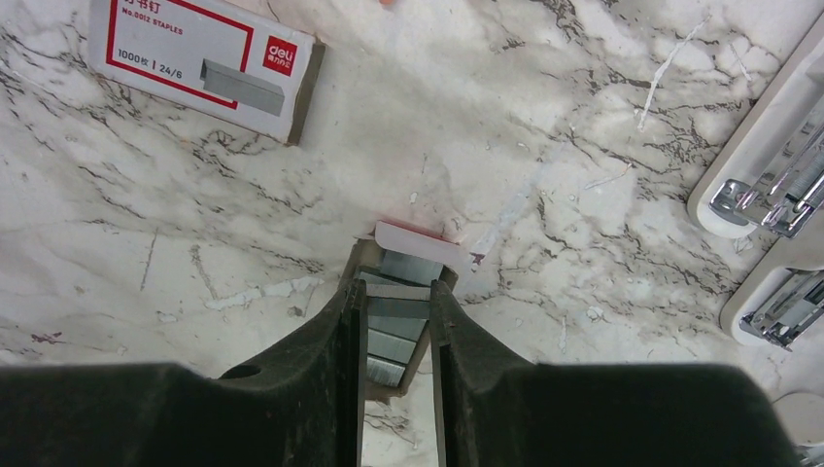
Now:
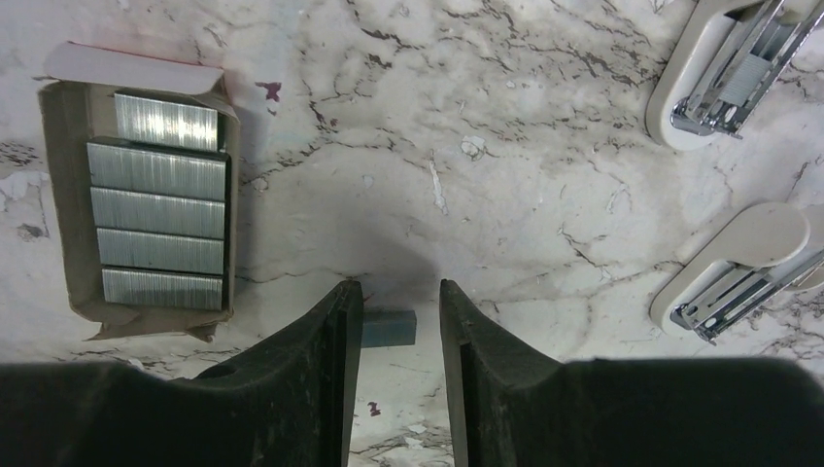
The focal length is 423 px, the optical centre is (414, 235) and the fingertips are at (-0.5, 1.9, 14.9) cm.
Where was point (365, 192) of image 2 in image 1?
[514, 329]
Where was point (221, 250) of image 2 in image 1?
[413, 348]
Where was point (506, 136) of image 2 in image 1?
[619, 311]
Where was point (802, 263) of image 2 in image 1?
out of view
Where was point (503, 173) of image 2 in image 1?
[610, 334]
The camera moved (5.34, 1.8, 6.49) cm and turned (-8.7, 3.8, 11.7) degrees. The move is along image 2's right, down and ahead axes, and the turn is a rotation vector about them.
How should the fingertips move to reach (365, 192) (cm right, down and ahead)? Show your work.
Same point in image 1: (514, 329)
Lens distortion: small
Without the rotation = (514, 329) rotated by (8.7, -3.8, -11.7) degrees = (493, 244)
Disparity in x = 493 - 365 = 128 px
Pixels from centre = 493 - 414 = 79 px
Depth = (focal length * move right - pixels from centre * move ahead) / disparity = (423 * 5.34 - 79 * 6.49) / 128 = (2258.82 - 512.71) / 128 = 1746.11 / 128 = 13.6 cm
Right of the camera = (x - centre x) * depth / focal length = (365 - 414) * 13.6 / 423 = -1.6 cm
Down from the camera = (y - centre y) * depth / focal length = (192 - 235) * 13.6 / 423 = -1.4 cm
From the fingertips = (right, down, depth) - fingertips = (-1.6, -1.4, 13.6) - (-0.5, 1.9, 14.9) = (-1.1, -3.3, -1.3) cm
Between the fingers? no
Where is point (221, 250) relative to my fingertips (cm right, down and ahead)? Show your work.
Same point in image 1: (413, 348)
Lens distortion: small
Without the rotation = (413, 348) rotated by (8.7, -3.8, -11.7) degrees = (401, 283)
Disparity in x = 401 - 221 = 180 px
Pixels from centre = 401 - 414 = -13 px
Depth = (focal length * move right - pixels from centre * move ahead) / disparity = (423 * 5.34 - (-13) * 6.49) / 180 = (2258.82 - (-84.37)) / 180 = 2343.19 / 180 = 13.0 cm
Right of the camera = (x - centre x) * depth / focal length = (221 - 414) * 13.0 / 423 = -5.9 cm
Down from the camera = (y - centre y) * depth / focal length = (250 - 235) * 13.0 / 423 = 0.5 cm
From the fingertips = (right, down, depth) - fingertips = (-5.9, 0.5, 13.0) - (-0.5, 1.9, 14.9) = (-5.4, -1.4, -1.9) cm
Between the fingers? no
